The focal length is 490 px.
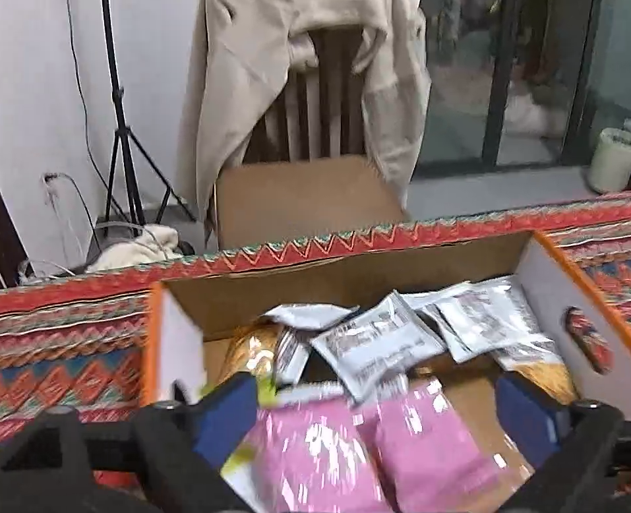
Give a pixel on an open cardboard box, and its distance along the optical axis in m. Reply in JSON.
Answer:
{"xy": [614, 347], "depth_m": 0.310}

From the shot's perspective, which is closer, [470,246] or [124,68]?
[470,246]

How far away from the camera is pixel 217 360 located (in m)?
0.383

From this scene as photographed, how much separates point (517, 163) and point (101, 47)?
6.181 feet

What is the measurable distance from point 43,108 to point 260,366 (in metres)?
1.202

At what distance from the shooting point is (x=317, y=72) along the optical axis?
106.7 centimetres

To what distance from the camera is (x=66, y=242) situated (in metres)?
1.396

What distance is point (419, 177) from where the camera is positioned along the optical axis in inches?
83.91

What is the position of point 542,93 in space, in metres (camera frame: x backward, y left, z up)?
(-2.588, -1.321, 0.977)

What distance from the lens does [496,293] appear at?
418 millimetres

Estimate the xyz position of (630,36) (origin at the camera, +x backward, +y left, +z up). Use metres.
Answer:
(-1.916, -1.534, 1.122)

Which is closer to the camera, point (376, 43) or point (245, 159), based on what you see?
point (376, 43)

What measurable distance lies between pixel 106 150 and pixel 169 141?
8.95 inches

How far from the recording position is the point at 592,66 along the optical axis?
6.596ft

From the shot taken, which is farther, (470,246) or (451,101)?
(451,101)

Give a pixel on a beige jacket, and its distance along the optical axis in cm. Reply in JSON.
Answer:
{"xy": [253, 50], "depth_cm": 98.5}

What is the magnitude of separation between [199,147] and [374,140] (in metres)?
0.411

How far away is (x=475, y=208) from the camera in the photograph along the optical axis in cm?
194.6

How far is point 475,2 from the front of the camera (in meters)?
1.872

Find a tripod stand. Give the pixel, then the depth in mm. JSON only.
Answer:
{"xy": [119, 117], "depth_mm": 1485}
